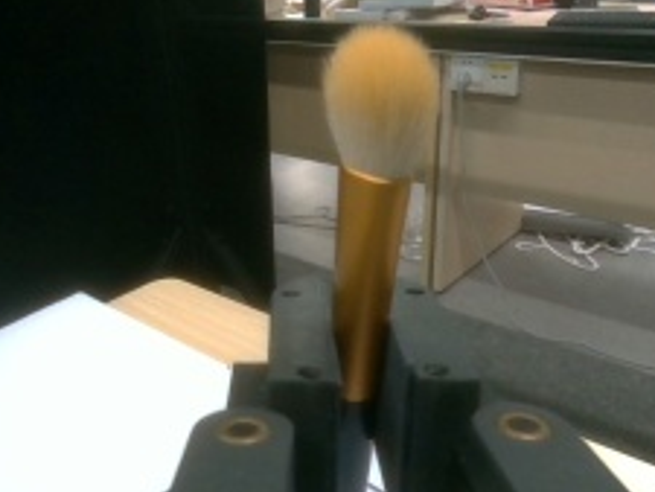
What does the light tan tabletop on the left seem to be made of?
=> Wood or wood-look laminate.
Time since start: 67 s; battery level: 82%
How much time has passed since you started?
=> 67 seconds have passed since I started.
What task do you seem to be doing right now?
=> I seem to be gripping a makeup brush and holding it upright.
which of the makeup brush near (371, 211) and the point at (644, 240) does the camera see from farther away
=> point at (644, 240)
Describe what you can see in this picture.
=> A fluffy brush with a gold-coloured handle stands between dark gripper jaws, with a white surface and a light tan tabletop on the left and a desk, a power outlet and loose cables in the background.
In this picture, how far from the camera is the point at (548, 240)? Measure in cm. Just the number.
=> 218
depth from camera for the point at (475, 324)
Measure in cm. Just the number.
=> 173
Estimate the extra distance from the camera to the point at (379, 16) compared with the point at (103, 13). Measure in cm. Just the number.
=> 46
